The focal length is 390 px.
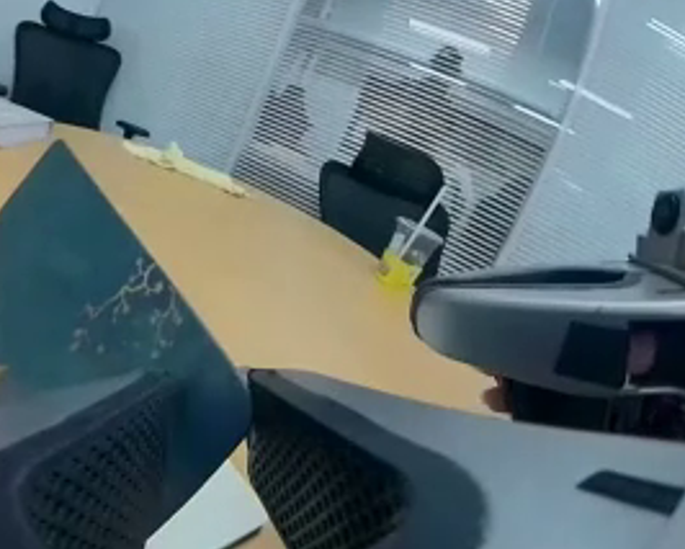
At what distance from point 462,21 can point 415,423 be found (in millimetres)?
1569

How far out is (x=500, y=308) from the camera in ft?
0.473

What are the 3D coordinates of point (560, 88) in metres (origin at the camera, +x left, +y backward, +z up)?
(-0.807, -1.289, 0.597)

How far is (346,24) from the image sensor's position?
4.346 feet

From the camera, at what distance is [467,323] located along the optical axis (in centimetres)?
15.1

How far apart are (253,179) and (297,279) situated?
1076 mm

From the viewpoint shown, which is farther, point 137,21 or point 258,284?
point 137,21

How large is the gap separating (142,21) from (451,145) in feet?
4.881

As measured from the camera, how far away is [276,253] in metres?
0.638

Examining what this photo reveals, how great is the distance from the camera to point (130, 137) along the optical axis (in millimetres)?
1336

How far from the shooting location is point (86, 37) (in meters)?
1.265

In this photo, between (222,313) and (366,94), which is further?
(366,94)

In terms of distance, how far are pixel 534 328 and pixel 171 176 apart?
74.3 centimetres

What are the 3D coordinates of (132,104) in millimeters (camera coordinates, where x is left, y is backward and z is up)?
(951, -1503, 783)

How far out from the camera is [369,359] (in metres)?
0.474

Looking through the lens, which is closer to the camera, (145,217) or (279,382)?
(279,382)

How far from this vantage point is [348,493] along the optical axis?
8.3cm
